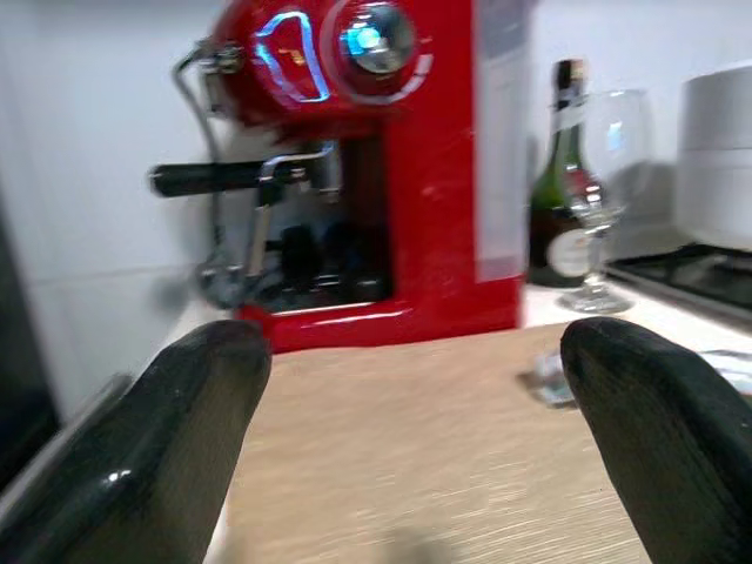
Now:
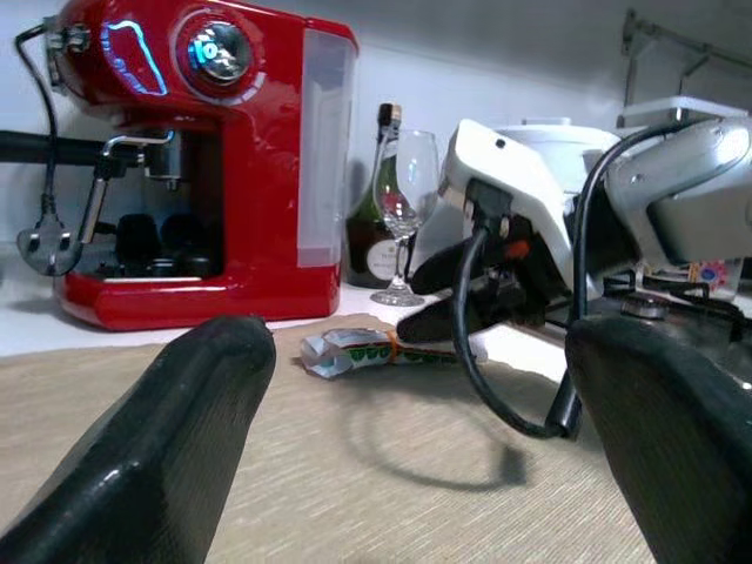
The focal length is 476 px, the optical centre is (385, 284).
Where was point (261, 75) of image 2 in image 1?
[424, 58]
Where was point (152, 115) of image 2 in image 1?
[308, 128]
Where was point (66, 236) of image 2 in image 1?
[235, 269]
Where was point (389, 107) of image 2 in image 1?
[569, 64]
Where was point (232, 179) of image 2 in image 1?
[397, 187]
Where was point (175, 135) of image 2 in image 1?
[333, 144]
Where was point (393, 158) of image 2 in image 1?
[576, 127]
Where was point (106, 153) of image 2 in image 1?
[265, 177]
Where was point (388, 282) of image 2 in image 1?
[579, 280]
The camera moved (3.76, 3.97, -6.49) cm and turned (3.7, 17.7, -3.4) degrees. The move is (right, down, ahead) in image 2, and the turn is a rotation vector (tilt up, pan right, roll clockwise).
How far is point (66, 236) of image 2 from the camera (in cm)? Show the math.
Same point in image 1: (235, 269)
Lens distortion: small
Corrected for the turn = (235, 269) rotated by (-3.7, -17.7, 3.4) degrees = (50, 285)
Parallax in y = 285 - 236 = 49 px
Pixels from centre = 285 - 284 = 1 px
Depth = (focal length * move down - pixels from centre * move ahead) / parallax = (476 * 3.97 - 1 * (-6.49)) / 49 = (1889.72 - (-6.49)) / 49 = 1896.21 / 49 = 38.7 cm
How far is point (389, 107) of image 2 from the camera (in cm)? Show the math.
Same point in image 1: (569, 64)
Lens distortion: small
Corrected for the turn = (569, 64) rotated by (-3.7, -17.7, 3.4) degrees = (422, 120)
Parallax in x = 422 - 389 = 33 px
Pixels from centre = 422 - 385 = 37 px
Depth = (focal length * move right - pixels from centre * move ahead) / parallax = (476 * 3.76 - 37 * (-6.49)) / 33 = (1789.76 - (-240.13)) / 33 = 2029.89 / 33 = 61.5 cm
